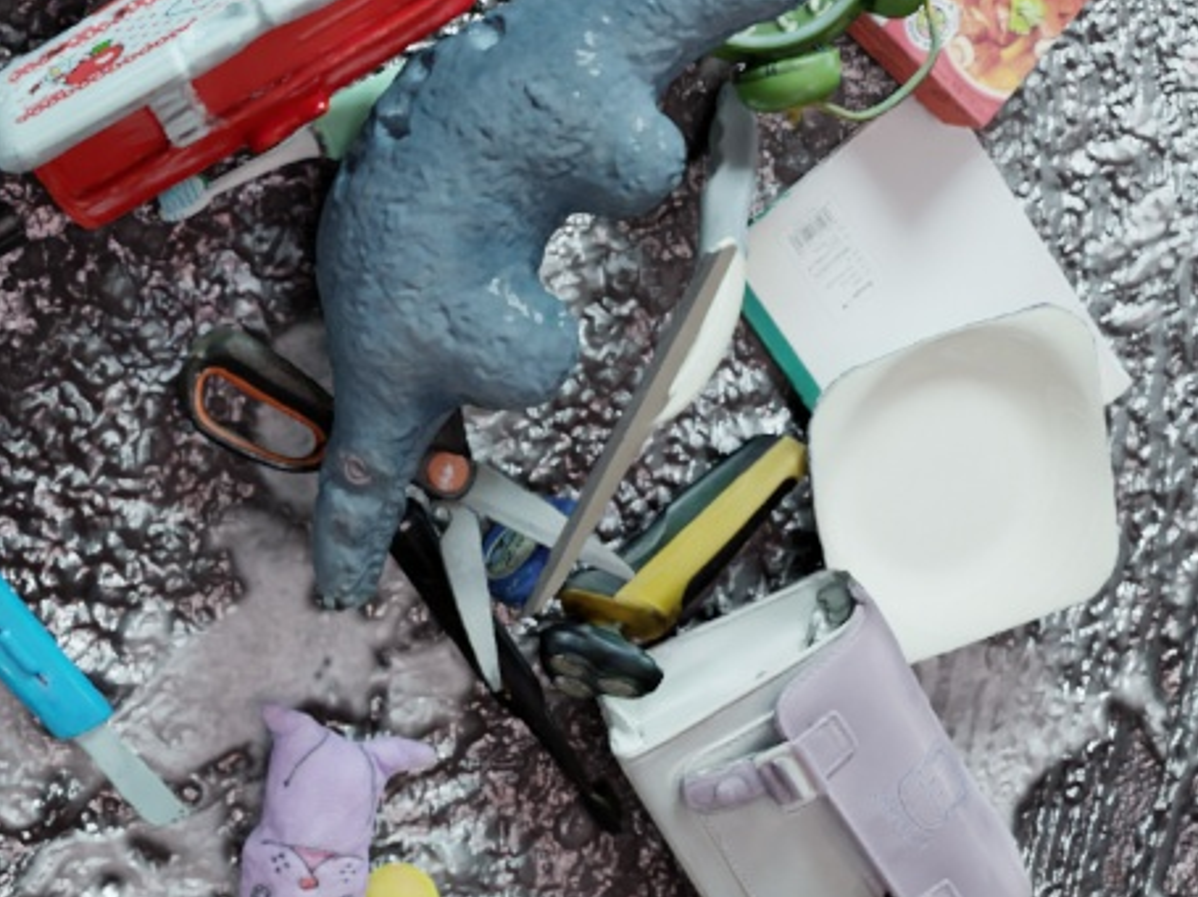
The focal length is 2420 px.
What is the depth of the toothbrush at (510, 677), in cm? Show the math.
Opposite edges: (402, 517), (613, 833)
Actual span across the view: about 18.1 cm
Span in pixels = sqrt((613 - 402)^2 + (833 - 517)^2) = 380 px
Distance from the camera = focal length * actual span / span in pixels = 2420 * 18.1 / 380 = 115.3 cm
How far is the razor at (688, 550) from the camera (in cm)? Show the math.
Opposite edges: (755, 437), (569, 694)
Actual span across the view: about 15.2 cm
Span in pixels = sqrt((755 - 569)^2 + (694 - 437)^2) = 317 px
Distance from the camera = focal length * actual span / span in pixels = 2420 * 15.2 / 317 = 116.0 cm
